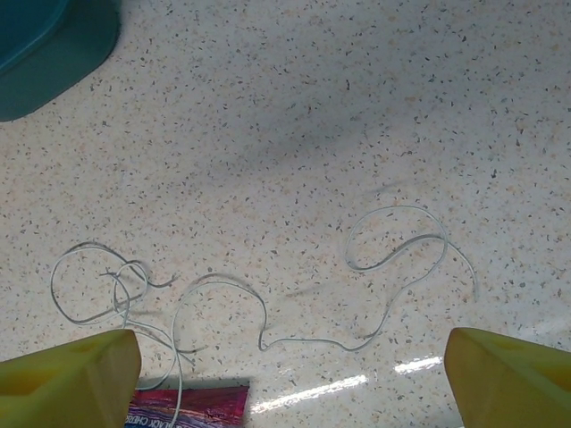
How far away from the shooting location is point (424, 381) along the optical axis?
0.24m

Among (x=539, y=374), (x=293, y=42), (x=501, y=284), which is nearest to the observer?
(x=539, y=374)

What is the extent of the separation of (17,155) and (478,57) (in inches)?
14.26

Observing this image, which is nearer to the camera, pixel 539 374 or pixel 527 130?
pixel 539 374

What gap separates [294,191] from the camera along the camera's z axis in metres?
0.25

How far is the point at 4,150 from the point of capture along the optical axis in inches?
11.27

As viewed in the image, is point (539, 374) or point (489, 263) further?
point (489, 263)

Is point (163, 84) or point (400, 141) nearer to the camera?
point (400, 141)

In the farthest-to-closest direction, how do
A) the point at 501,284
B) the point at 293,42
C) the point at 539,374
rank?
the point at 293,42 > the point at 501,284 > the point at 539,374

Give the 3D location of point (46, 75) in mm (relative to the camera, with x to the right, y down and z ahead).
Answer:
(-171, -99, 248)

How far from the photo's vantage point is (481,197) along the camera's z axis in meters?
0.24

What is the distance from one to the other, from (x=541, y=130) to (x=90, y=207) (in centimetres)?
33.3

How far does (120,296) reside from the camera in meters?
0.27

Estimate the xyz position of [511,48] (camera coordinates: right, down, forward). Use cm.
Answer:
(15.7, -11.5, 24.0)

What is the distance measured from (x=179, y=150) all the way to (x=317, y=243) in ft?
0.41

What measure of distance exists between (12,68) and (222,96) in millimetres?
134

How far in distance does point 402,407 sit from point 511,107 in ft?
0.72

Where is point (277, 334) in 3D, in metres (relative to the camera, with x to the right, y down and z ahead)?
(-0.006, 0.087, 0.250)

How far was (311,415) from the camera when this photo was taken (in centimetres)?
24.4

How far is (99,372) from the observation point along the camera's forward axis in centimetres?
7.5

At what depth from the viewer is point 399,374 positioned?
9.39 inches

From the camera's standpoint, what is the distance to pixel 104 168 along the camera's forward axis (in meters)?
0.27

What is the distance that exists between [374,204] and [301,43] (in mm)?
131
